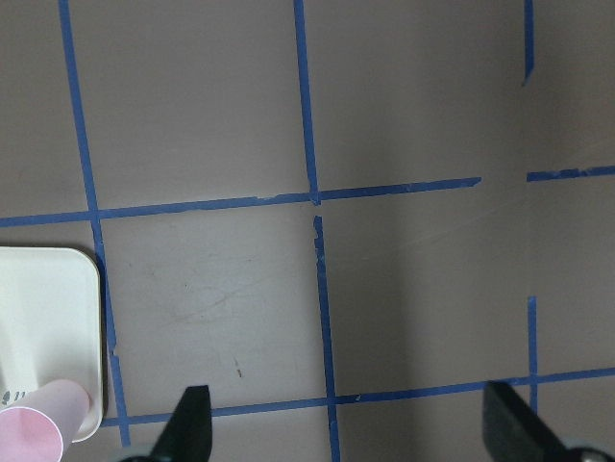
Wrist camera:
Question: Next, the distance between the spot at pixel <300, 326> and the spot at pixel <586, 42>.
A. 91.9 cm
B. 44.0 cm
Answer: B. 44.0 cm

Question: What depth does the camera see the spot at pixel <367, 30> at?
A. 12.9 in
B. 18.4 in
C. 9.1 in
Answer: B. 18.4 in

